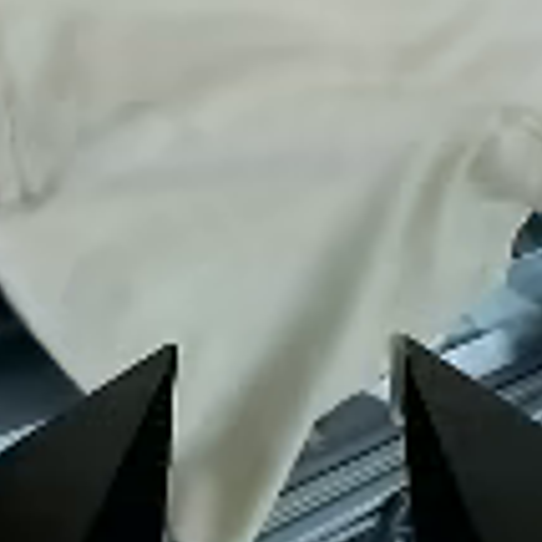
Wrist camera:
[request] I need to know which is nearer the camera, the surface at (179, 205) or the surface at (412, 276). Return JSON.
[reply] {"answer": "surface at (179, 205)"}
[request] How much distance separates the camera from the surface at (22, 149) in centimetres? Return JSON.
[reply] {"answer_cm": 28.2}
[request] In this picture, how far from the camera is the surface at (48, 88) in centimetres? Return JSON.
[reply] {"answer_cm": 27.9}
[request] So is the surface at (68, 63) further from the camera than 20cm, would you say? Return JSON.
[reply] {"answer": true}
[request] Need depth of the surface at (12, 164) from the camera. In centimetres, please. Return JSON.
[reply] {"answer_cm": 28.2}
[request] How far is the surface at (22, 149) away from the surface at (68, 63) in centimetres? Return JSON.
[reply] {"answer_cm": 2.3}
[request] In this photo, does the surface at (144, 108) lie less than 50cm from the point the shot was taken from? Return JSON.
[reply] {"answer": true}
